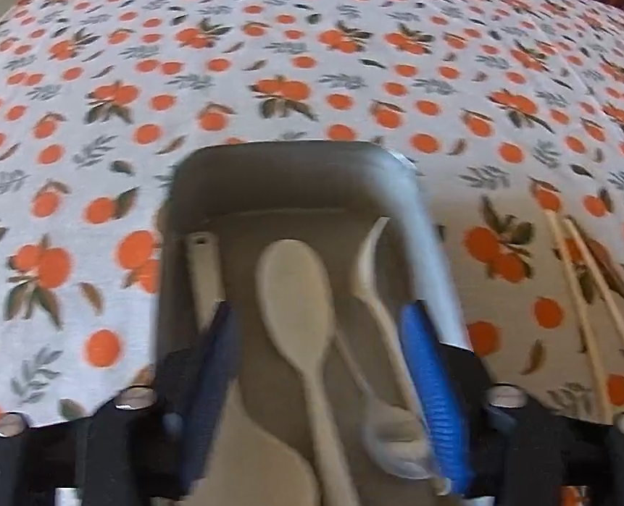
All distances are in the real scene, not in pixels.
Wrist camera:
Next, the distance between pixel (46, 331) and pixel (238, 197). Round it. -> 13 centimetres.
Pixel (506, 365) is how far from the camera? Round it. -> 22 centimetres.
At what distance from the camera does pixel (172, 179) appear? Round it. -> 20 centimetres.
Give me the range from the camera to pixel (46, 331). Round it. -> 21 centimetres.
